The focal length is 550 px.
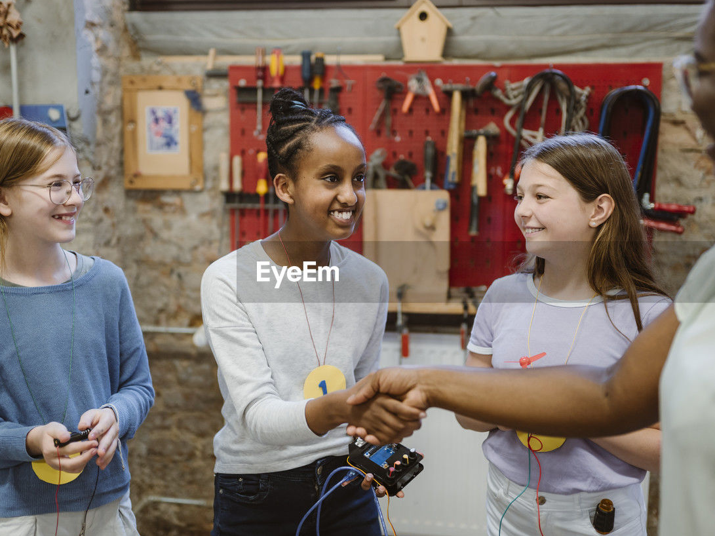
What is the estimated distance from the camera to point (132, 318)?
5.48 ft

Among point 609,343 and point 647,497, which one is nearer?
point 609,343

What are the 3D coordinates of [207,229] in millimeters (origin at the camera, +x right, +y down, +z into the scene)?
(-816, -208, 3019)

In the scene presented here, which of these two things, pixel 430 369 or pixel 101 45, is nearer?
pixel 430 369

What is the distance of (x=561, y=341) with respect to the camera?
1.40 m

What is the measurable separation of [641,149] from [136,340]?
228 centimetres

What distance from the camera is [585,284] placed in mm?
1475

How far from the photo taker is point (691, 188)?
270 cm

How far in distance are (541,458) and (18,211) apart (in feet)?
4.88

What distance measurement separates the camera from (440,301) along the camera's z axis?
271 cm

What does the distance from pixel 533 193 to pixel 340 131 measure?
1.84ft

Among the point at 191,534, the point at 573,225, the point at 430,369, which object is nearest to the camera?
the point at 430,369

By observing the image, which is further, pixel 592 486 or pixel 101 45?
pixel 101 45

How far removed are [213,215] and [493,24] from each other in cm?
176

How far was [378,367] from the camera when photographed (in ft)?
5.58

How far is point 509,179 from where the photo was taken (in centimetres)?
253

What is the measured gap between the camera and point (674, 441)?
75 centimetres

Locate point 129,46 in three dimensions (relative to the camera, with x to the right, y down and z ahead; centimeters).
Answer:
(-124, -120, 302)

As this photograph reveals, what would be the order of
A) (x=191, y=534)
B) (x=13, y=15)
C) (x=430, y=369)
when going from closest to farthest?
(x=430, y=369) → (x=13, y=15) → (x=191, y=534)

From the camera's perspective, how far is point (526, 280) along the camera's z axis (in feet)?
5.22

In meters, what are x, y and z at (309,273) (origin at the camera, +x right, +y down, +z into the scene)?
(-0.14, 0.02, 1.58)

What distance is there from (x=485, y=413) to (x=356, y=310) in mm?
587

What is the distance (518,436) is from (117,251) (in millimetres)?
2353
